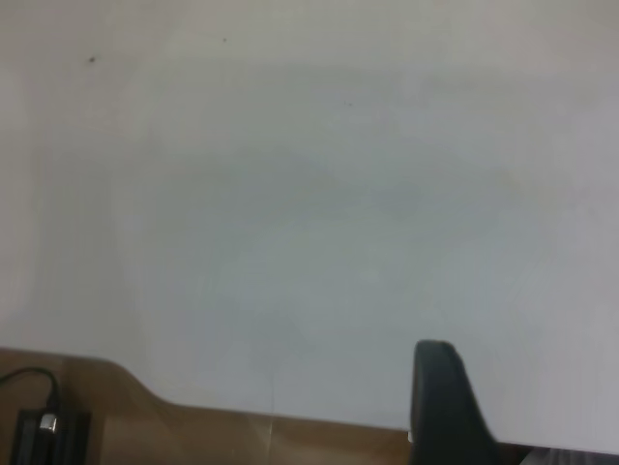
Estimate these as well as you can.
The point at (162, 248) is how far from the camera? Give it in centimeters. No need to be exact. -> Around 44 centimeters.
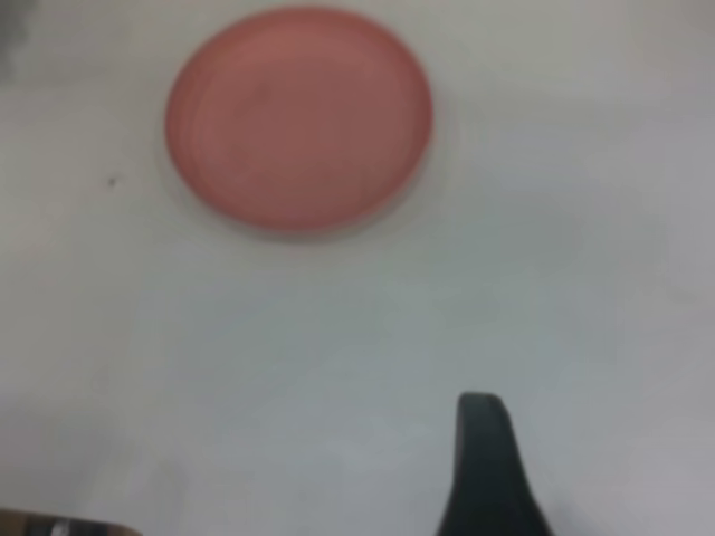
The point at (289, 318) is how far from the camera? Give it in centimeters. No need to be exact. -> Around 47 centimeters.
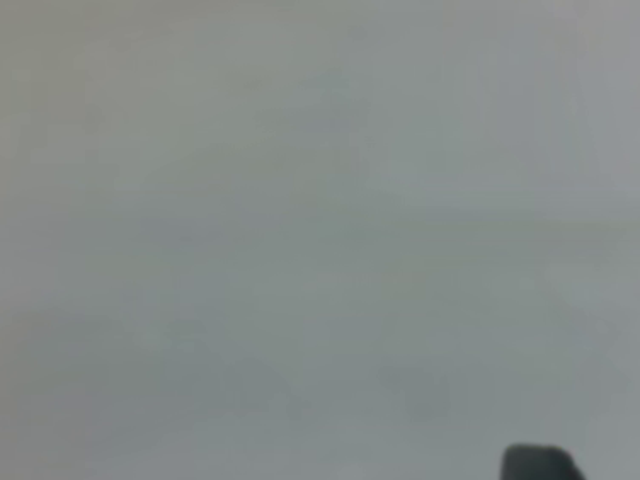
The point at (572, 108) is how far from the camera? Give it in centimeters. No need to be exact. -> Around 54 centimeters.
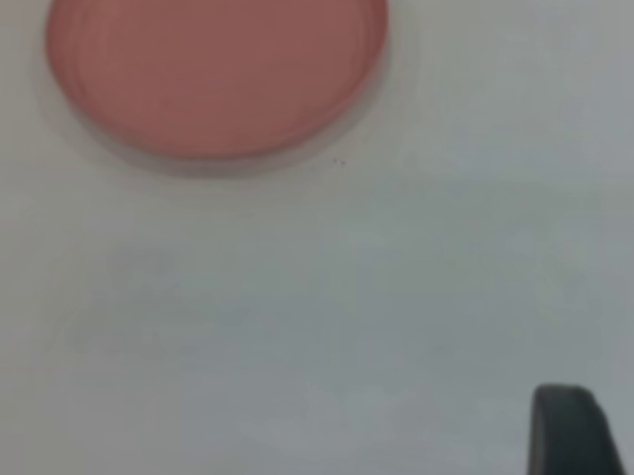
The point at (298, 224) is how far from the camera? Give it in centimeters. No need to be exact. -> Around 50 centimeters.
